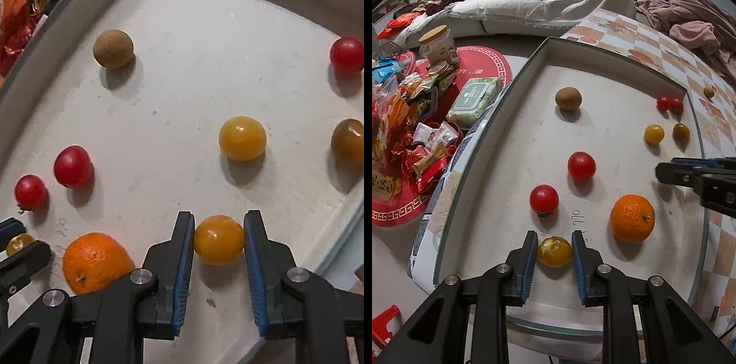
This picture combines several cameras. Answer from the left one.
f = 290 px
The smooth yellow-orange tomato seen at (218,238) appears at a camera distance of 11.2 centimeters.
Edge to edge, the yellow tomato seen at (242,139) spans 2.2 centimeters.
